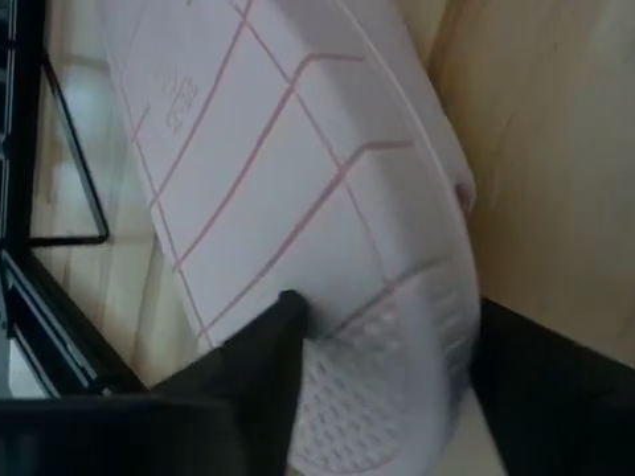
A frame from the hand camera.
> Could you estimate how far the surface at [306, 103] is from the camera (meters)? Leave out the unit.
0.093
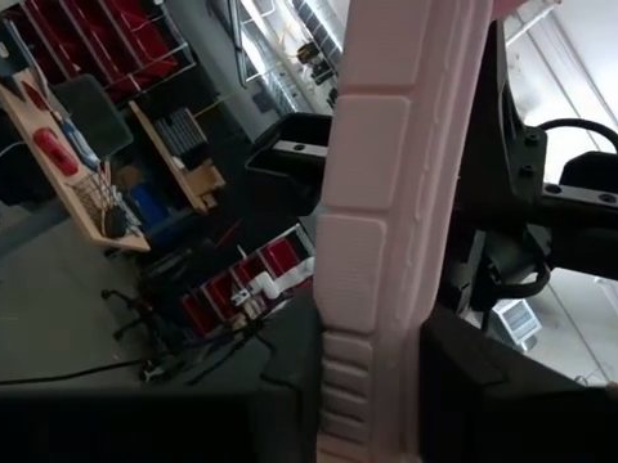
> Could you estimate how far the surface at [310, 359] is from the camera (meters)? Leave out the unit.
0.070
